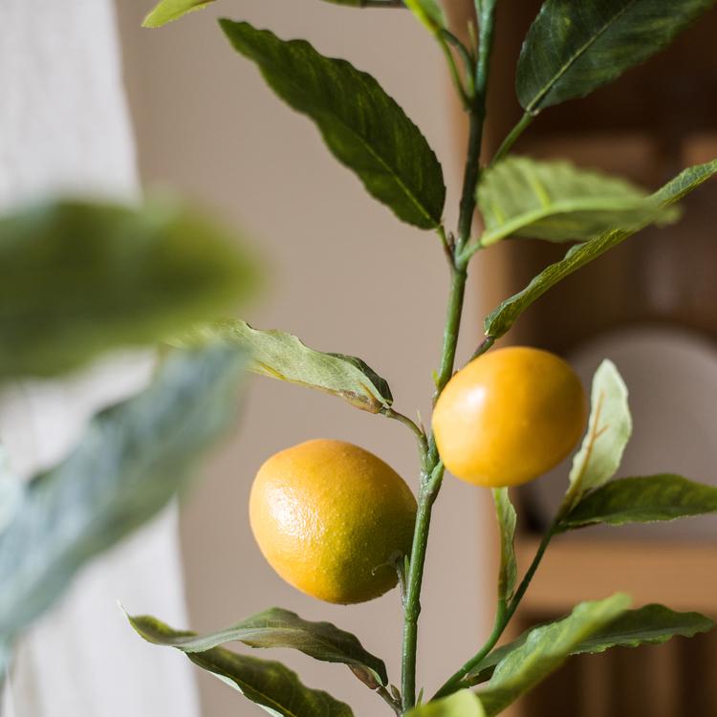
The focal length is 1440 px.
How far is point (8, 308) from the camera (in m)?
0.232
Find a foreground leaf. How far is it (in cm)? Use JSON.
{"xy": [278, 636], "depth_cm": 38.0}
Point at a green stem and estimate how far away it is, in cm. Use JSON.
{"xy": [499, 619], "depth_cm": 38.2}
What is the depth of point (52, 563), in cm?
26.0
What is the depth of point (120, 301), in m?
0.232
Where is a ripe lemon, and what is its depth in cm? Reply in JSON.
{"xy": [332, 520], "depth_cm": 36.3}
